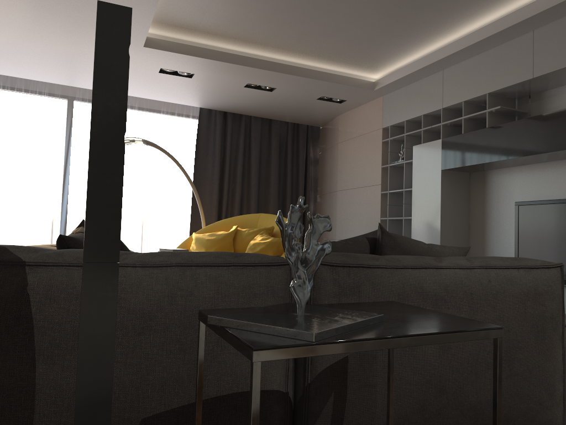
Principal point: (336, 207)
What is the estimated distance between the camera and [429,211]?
5119 mm

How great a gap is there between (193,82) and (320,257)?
5079 mm

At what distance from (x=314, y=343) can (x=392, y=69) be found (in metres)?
5.11

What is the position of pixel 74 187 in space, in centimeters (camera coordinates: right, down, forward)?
(-346, -26, 643)

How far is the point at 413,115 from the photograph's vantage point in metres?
5.45

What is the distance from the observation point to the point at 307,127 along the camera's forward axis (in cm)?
787

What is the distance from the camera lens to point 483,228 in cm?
494

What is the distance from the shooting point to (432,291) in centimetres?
170

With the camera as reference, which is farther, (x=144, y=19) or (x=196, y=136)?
(x=196, y=136)

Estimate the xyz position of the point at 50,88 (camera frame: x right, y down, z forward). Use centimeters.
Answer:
(-370, -154, 628)

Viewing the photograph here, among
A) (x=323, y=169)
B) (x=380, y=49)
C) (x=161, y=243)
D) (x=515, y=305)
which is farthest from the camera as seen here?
(x=323, y=169)

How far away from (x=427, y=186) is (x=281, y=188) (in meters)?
3.19

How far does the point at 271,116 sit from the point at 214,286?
19.8 feet

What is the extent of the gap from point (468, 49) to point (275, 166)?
384cm

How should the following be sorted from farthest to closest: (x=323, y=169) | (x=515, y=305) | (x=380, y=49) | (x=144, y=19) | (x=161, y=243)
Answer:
(x=323, y=169) > (x=161, y=243) > (x=380, y=49) > (x=144, y=19) > (x=515, y=305)

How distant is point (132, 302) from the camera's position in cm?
140

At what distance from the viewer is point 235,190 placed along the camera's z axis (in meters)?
7.26

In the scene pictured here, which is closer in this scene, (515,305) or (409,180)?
(515,305)

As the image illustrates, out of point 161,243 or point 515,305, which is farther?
point 161,243

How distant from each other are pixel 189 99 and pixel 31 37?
2.14m

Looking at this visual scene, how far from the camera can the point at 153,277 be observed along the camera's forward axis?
4.72 feet

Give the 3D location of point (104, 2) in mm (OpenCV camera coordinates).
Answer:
(-518, -458, 1087)

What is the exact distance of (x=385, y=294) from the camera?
1.64 m
